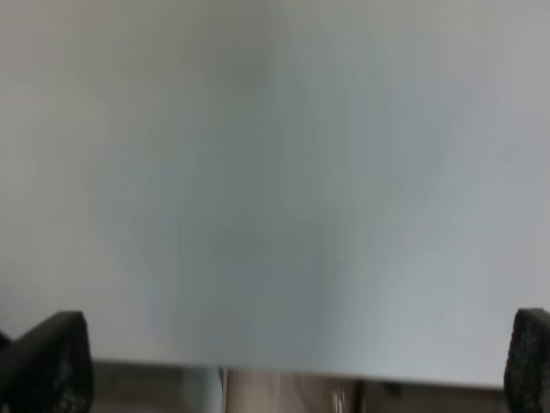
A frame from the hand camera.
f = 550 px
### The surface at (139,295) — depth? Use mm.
I'd say 334 millimeters.

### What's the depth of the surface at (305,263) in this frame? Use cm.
Maybe 33.3 centimeters.

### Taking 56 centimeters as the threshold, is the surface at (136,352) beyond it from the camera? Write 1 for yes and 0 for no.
0

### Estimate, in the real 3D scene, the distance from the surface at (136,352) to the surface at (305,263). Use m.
Close to 0.116 meters.

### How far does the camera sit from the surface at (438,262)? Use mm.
It's roughly 334 millimeters from the lens.

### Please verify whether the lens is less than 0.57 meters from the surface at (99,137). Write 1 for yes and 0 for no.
1

